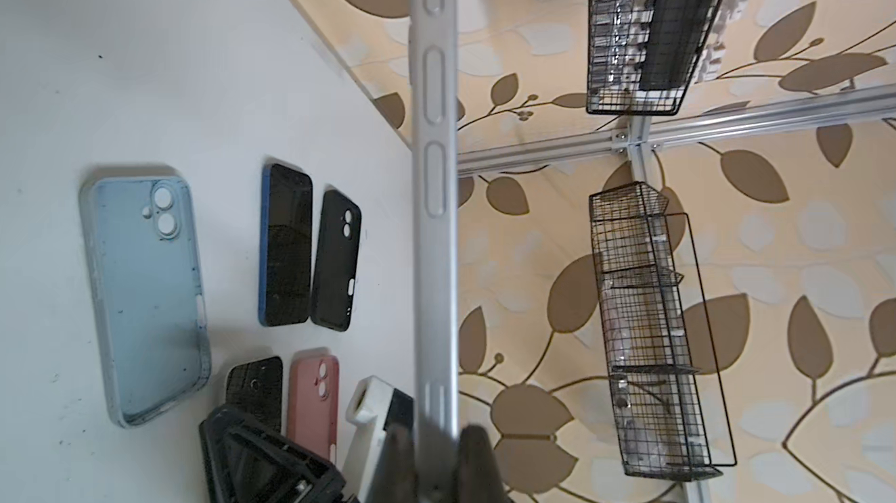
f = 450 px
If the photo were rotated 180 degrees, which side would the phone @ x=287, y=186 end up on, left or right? right
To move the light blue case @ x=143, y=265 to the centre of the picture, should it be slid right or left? right
